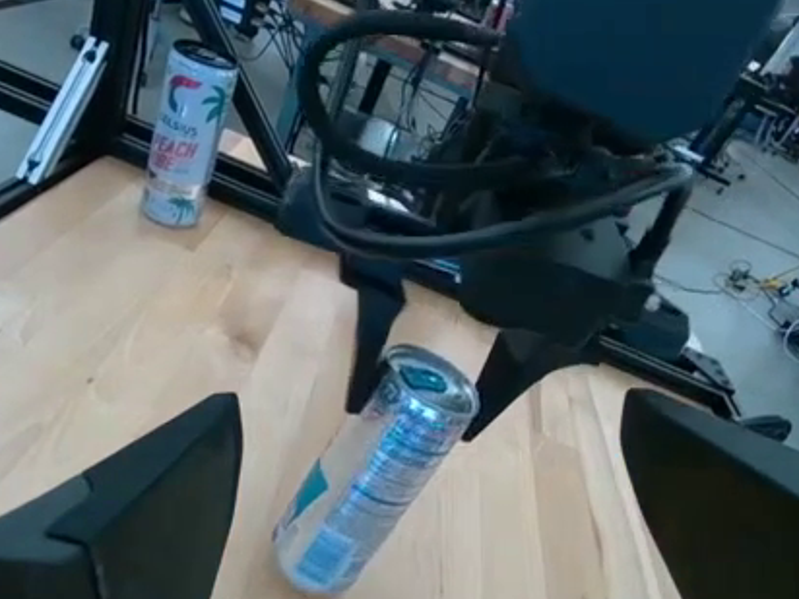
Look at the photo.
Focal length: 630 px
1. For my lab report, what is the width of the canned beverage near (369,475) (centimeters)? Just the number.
4.7
